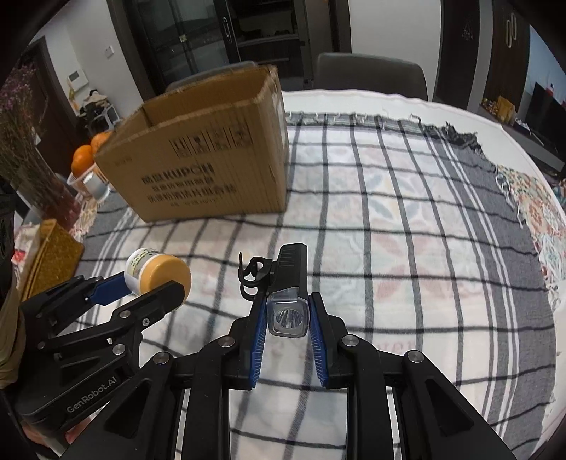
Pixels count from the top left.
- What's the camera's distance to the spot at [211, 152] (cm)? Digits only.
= 18.7
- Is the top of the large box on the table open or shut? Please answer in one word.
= Open
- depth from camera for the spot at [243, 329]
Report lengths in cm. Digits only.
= 8.6
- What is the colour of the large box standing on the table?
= Brown
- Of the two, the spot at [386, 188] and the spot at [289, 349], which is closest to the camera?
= spot at [289, 349]
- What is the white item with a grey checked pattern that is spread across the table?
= A tablecloth
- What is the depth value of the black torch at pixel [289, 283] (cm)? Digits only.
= 11.0
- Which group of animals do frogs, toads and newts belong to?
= Amphibians
